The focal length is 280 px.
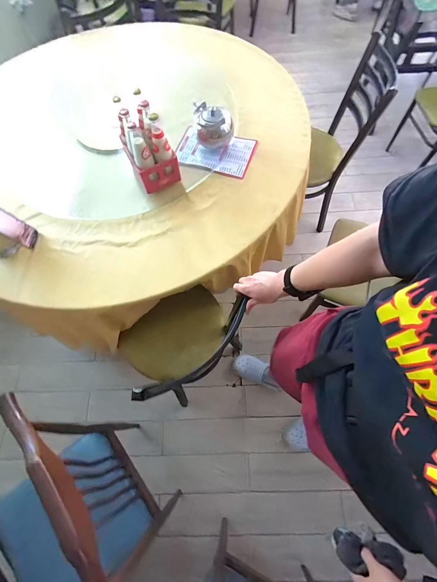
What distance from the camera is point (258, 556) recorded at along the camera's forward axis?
3.908ft

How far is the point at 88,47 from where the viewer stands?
1448 millimetres

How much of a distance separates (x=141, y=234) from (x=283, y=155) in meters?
0.62

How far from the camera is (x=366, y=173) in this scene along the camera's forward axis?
2021 mm

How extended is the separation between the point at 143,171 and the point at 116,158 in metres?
0.35

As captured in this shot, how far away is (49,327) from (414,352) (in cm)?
108.2

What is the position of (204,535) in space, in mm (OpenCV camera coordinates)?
(-62, 1070, 1234)

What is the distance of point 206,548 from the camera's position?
1.22 m

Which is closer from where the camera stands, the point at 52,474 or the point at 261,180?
the point at 52,474

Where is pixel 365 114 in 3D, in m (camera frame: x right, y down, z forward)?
(0.783, -0.940, 1.502)

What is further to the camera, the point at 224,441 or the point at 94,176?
the point at 224,441

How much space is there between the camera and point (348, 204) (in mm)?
1921

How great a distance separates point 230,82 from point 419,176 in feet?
3.51

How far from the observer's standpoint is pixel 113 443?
1035mm

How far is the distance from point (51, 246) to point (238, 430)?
1.14 meters

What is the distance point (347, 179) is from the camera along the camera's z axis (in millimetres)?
2002

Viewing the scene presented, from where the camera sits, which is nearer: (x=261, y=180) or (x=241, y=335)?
(x=261, y=180)

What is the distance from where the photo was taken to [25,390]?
1450 millimetres

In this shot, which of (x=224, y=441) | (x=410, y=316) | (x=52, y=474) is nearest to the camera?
(x=410, y=316)

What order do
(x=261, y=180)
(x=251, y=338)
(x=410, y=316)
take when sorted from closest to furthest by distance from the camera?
(x=410, y=316) < (x=261, y=180) < (x=251, y=338)

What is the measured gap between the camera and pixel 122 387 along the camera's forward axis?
1.51 metres

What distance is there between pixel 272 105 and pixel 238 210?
55.9cm

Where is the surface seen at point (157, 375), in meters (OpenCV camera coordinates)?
(-0.243, 0.337, 1.126)
